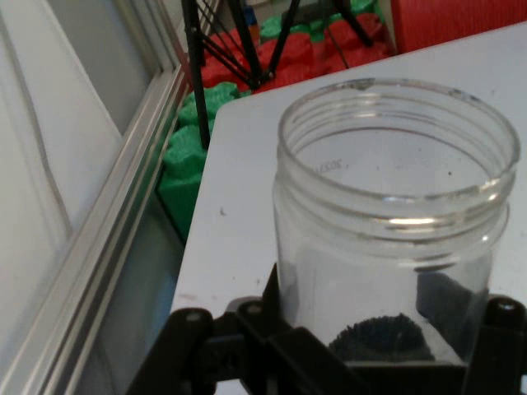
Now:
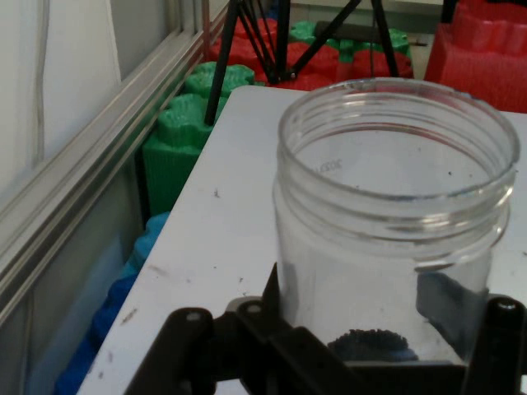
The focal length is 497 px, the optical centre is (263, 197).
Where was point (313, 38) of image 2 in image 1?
[280, 31]
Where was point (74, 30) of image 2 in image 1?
[62, 112]
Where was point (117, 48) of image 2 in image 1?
[107, 110]
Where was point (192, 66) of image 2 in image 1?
[181, 99]
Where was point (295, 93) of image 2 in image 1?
[272, 92]
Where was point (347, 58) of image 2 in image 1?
[319, 37]
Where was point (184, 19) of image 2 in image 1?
[160, 60]
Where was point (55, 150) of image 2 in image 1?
[82, 219]
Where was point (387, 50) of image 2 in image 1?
[347, 18]
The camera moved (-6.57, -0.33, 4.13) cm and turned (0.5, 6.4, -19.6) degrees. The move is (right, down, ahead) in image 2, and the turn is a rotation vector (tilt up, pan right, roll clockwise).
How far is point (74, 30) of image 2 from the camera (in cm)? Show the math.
Same point in image 1: (62, 112)
Lens distortion: small
Without the rotation = (62, 112) rotated by (-0.5, -6.4, 19.6) degrees = (38, 37)
Parallax in x = 38 - 74 = -36 px
Pixels from centre = 38 - 263 = -225 px
Depth = (focal length * move right - pixels from centre * move ahead) / parallax = (497 * (-6.57) - (-225) * 4.13) / (-36) = (-3265.29 - (-929.25)) / (-36) = -2336.04 / (-36) = 64.9 cm
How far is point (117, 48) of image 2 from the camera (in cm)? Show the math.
Same point in image 1: (107, 110)
Lens distortion: small
Without the rotation = (107, 110) rotated by (-0.5, -6.4, 19.6) degrees = (85, 53)
Parallax in x = 85 - 117 = -32 px
Pixels from centre = 85 - 263 = -178 px
Depth = (focal length * move right - pixels from centre * move ahead) / parallax = (497 * (-6.57) - (-178) * 4.13) / (-32) = (-3265.29 - (-735.14)) / (-32) = -2530.15 / (-32) = 79.1 cm
